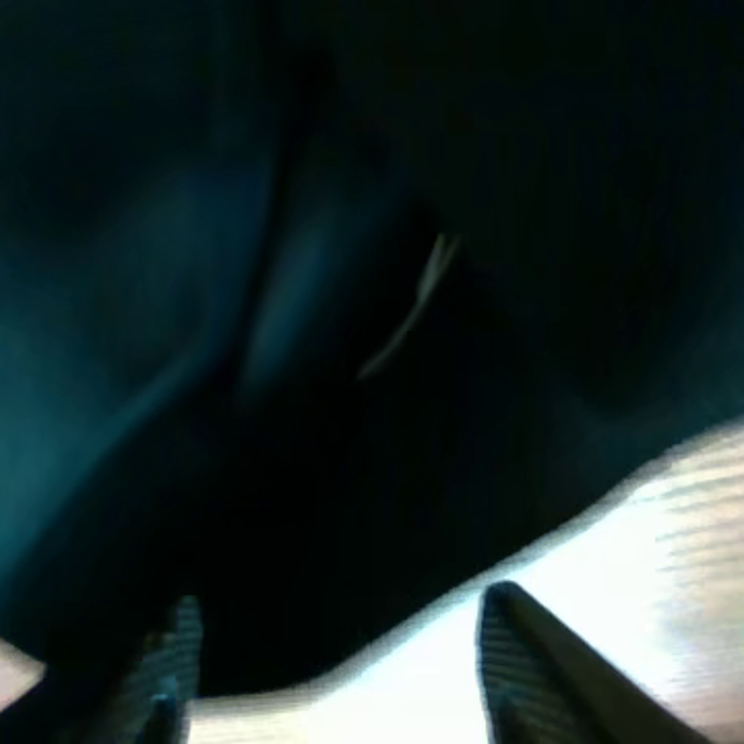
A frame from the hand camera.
Q1. What left-right shift would put the TCP in line with the fabric located at <63, 218>?
A1. 66 millimeters to the left

Q2. Given the gripper's current pointing direction, how far ahead of the fingertips is the fabric located at <63, 218>?
A2. roughly 88 millimeters

